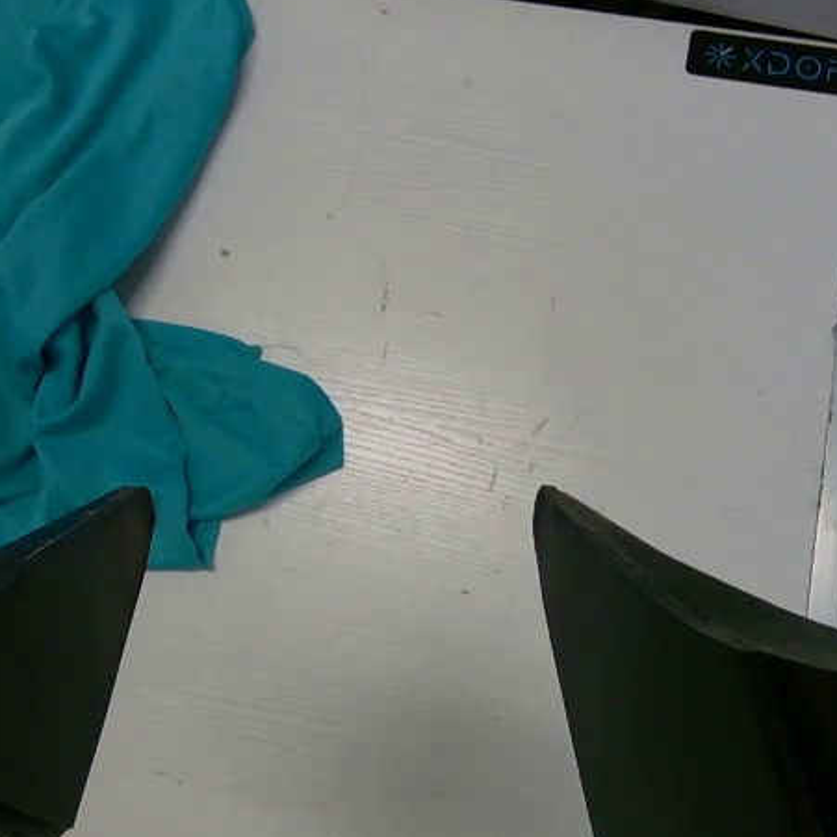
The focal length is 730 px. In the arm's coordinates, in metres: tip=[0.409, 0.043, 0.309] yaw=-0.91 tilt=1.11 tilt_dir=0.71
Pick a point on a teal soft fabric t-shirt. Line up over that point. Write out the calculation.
Teal soft fabric t-shirt: pixel (67, 91)
Where the gripper would land: (408, 562)
Offset right in the image ~ -0.222 m
Offset up in the image ~ 0.301 m
Image right, in the arm's axes = (cos(yaw), sin(yaw)) = (cos(-0.91), sin(-0.91)) = (0.614, -0.790)
Image up, in the arm's axes = (-sin(yaw), cos(yaw)) = (0.790, 0.614)
Move = offset right * image right + offset up * image up = -0.222 * (0.614, -0.790) + 0.301 * (0.790, 0.614) = (0.101, 0.360) m
Target = tip + move = (0.409, 0.043) + (0.101, 0.360) = (0.510, 0.403) m
Length of the move = sqrt(0.101**2 + 0.360**2) = 0.374 m
Lined up already (within 0.02 m)? 0.374 >= 0.02, so no
